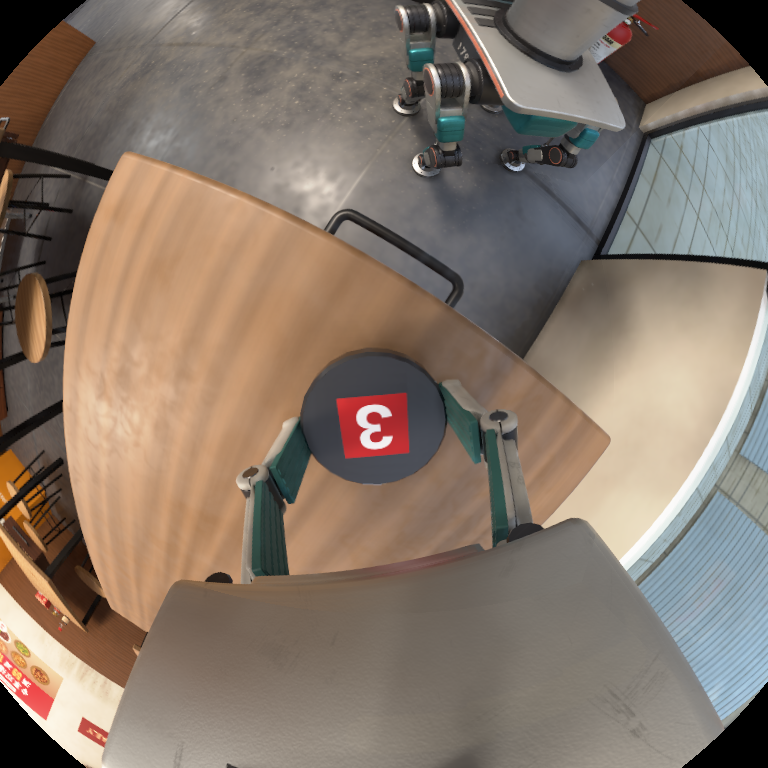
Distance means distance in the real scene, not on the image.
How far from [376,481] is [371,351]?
8.5 cm

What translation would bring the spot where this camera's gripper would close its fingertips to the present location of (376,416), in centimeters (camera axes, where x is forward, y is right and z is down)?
(-0.1, 0.1, -0.7)

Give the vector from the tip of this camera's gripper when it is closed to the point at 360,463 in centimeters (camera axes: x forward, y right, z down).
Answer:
(0.9, -0.9, 2.5)

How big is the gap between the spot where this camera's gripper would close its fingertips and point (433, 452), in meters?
0.042

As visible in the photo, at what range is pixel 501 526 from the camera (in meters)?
0.068

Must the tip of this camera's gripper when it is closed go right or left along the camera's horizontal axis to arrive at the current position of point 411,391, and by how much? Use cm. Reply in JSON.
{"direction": "right", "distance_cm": 2.1}

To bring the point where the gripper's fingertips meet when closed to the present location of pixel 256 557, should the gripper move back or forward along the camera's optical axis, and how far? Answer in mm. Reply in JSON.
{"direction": "back", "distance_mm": 96}

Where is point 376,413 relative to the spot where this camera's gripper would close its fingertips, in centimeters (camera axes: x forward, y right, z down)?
(-0.2, 0.1, -0.8)

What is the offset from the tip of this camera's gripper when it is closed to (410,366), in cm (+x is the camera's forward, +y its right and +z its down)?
(-0.9, 2.0, -3.5)

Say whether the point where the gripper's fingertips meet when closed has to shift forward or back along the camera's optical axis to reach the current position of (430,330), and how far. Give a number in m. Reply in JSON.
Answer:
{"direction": "forward", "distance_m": 0.037}

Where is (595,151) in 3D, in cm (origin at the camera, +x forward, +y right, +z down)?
(72.2, 89.5, -98.4)

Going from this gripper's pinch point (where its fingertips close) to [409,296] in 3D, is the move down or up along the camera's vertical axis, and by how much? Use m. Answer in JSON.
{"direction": "up", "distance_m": 0.087}

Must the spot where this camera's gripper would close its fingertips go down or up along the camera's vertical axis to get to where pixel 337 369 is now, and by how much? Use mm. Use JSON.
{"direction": "up", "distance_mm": 34}

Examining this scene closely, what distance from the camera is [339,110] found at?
26.83 inches

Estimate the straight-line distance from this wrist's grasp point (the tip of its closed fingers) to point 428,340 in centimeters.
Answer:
7.9

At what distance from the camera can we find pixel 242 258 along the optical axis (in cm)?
18.2

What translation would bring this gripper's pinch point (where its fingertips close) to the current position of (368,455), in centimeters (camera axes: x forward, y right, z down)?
(0.7, -0.4, 1.9)

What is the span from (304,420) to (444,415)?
84mm

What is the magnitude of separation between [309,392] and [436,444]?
0.084 meters

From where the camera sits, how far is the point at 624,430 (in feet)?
1.611
